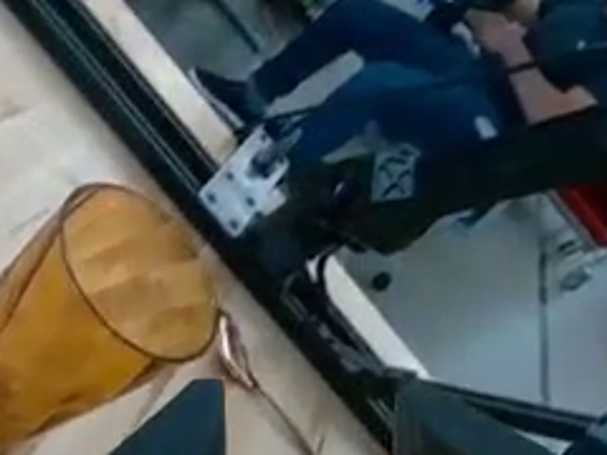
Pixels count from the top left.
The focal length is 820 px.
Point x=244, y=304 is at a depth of 27.6 in.
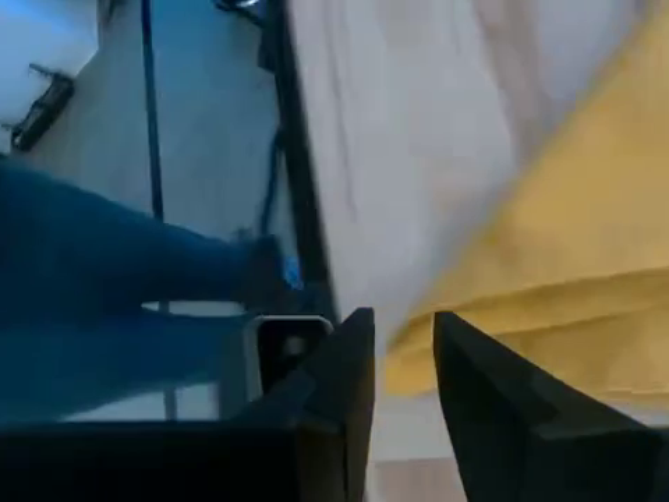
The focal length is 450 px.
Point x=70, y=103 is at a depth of 105.0 in.
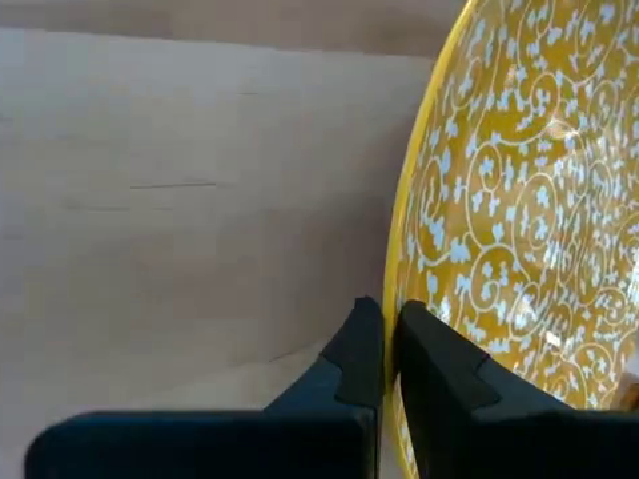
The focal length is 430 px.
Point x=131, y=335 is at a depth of 4.2 in.
